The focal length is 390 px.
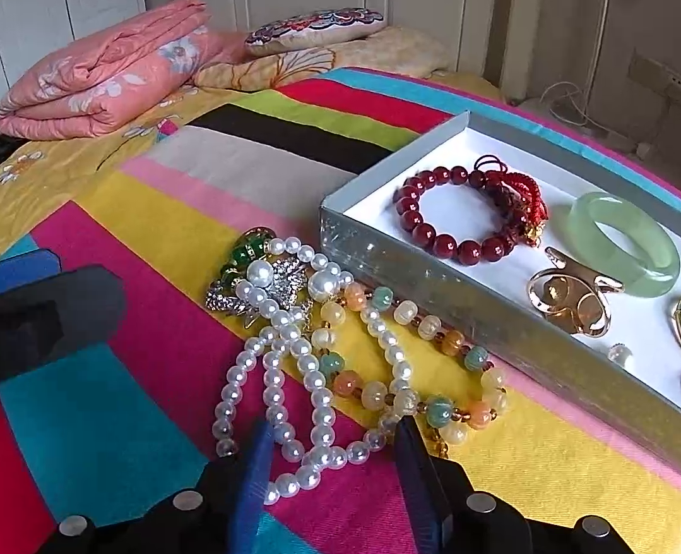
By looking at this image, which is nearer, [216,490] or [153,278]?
[216,490]

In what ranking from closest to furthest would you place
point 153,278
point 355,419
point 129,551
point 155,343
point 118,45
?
point 129,551
point 355,419
point 155,343
point 153,278
point 118,45

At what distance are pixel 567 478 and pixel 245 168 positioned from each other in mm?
252

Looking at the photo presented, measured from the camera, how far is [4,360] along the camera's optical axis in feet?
0.172

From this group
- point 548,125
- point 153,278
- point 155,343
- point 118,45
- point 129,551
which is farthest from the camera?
point 118,45

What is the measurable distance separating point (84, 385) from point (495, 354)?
173mm

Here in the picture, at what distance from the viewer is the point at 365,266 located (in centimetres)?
16.1

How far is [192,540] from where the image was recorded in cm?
5.7

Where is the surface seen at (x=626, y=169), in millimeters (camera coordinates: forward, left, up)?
(289, -270, 114)

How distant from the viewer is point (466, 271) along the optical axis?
17.5 cm

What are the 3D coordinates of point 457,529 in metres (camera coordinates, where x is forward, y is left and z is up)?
(0.063, -0.024, -0.049)

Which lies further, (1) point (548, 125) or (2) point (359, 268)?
(1) point (548, 125)

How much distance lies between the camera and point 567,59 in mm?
778

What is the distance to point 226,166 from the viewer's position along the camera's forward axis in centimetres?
25.9

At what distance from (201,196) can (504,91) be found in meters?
0.988

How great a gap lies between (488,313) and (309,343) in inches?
2.62

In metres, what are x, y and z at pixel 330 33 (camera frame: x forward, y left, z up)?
(0.812, 0.020, 0.596)

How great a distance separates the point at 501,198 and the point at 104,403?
0.742 feet

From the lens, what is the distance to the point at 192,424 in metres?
0.127

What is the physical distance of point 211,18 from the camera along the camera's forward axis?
4.529ft

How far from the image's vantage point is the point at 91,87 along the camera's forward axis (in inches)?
29.10

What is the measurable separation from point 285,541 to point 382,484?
0.119 feet

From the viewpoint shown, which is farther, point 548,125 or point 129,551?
point 548,125
